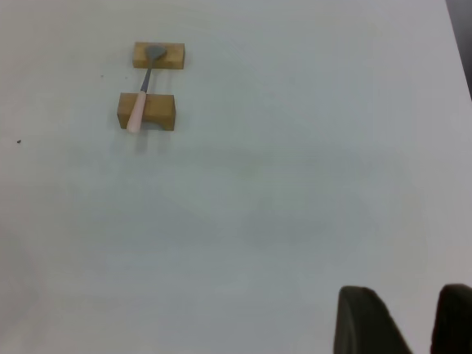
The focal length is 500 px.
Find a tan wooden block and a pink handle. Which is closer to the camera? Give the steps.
Tan wooden block: at (173, 60), depth: about 60.2 cm
Pink handle: at (135, 119), depth: about 53.7 cm
Comparison: 53.7 < 60.2
Closer: pink handle
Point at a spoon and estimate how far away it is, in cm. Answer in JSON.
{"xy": [153, 51], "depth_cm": 60.4}
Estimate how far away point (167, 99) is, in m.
0.556
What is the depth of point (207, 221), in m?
0.516
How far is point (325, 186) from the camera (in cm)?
53.5
